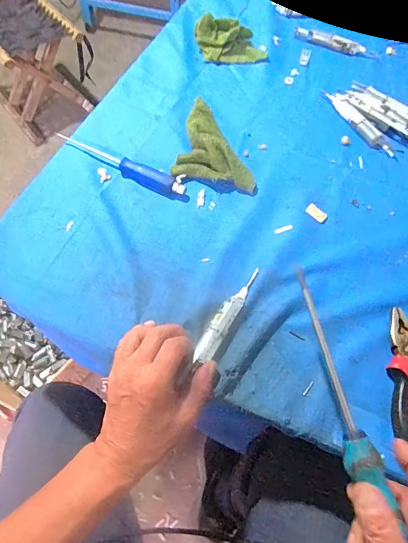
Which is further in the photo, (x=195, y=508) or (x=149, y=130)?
(x=195, y=508)

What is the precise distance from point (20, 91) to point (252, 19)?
3.445 feet

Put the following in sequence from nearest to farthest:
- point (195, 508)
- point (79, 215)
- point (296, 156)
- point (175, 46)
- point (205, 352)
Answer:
point (205, 352) < point (79, 215) < point (296, 156) < point (175, 46) < point (195, 508)

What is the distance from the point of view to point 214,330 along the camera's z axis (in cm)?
38.5

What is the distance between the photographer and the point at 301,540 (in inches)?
16.26

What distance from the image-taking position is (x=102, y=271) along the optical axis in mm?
426

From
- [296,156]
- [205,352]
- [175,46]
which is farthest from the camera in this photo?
[175,46]

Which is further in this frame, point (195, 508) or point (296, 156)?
point (195, 508)

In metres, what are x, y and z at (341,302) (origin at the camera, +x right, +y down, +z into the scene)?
(0.152, 0.034, 0.424)

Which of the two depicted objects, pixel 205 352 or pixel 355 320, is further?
pixel 355 320

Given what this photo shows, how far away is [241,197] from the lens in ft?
1.607

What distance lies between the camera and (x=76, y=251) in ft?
1.432

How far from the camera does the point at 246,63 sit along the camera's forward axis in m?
0.622

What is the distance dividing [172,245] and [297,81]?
14.30 inches

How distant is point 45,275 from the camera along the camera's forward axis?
1.392 feet

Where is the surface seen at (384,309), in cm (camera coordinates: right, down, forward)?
(20.0, 4.3, 42.5)

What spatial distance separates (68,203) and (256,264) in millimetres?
238

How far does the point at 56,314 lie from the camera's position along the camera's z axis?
0.409 m

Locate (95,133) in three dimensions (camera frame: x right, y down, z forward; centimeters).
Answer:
(-14.7, -18.8, 52.2)

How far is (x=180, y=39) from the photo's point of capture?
63.1cm

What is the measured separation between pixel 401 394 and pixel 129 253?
317 millimetres

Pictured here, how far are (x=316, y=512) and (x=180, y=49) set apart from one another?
2.225 feet

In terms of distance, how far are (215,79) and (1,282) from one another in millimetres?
433
